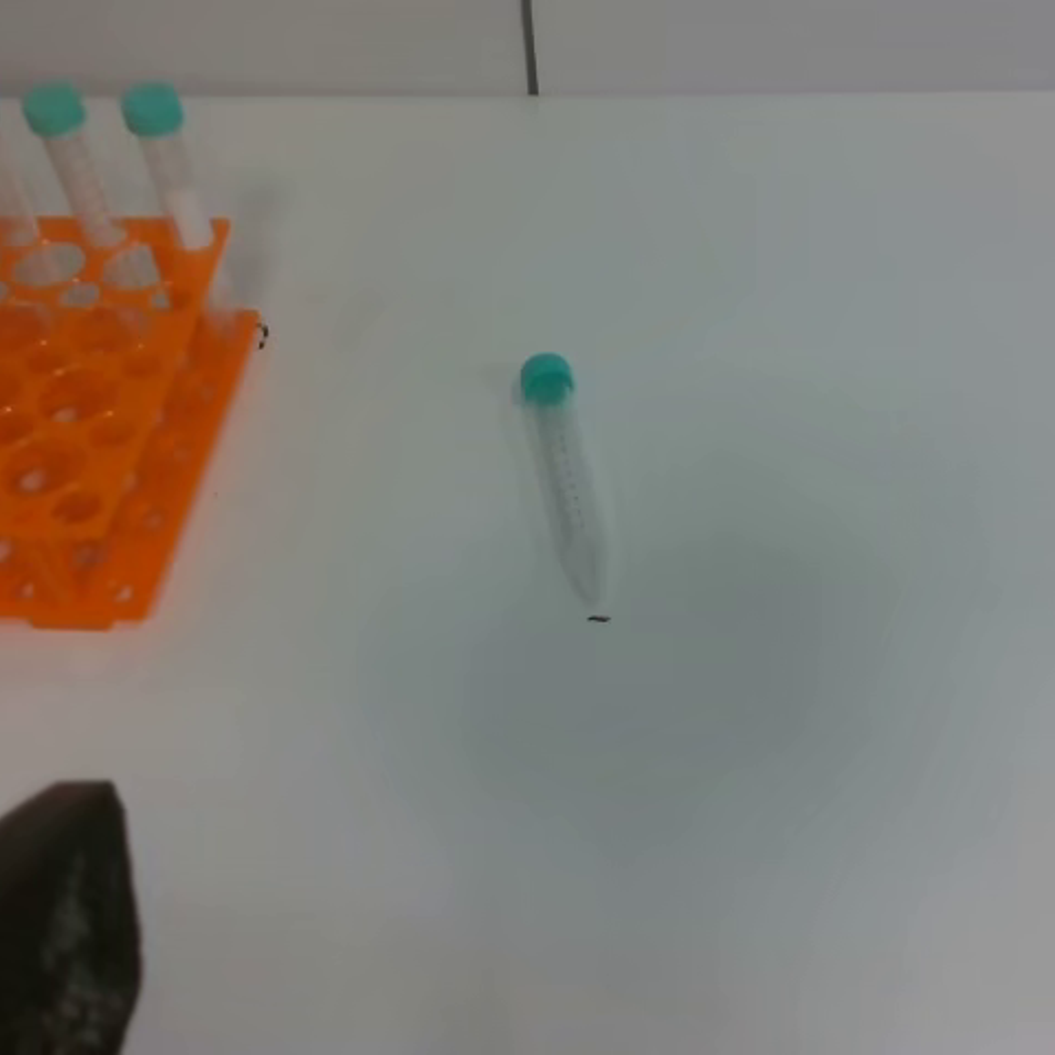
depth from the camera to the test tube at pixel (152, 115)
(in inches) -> 19.7 in
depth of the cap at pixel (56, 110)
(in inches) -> 19.7 in
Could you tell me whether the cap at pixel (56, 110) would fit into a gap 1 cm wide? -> no
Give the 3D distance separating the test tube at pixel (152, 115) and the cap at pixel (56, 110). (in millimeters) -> 36 mm
